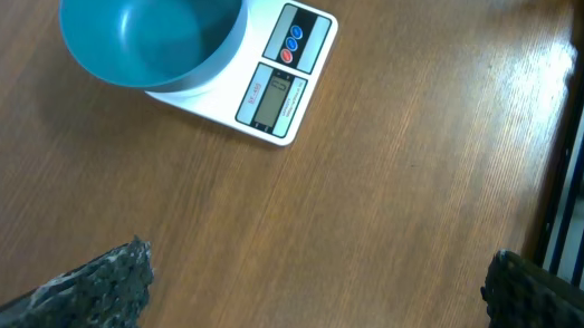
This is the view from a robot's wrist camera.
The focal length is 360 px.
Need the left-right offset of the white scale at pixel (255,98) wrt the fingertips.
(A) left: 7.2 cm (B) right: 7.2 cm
(A)
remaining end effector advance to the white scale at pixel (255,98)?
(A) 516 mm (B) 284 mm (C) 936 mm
(B)
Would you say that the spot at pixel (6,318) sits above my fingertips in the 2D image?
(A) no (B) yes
(A)
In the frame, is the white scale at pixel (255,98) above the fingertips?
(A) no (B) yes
(B)
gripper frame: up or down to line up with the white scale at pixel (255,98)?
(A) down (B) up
(A)
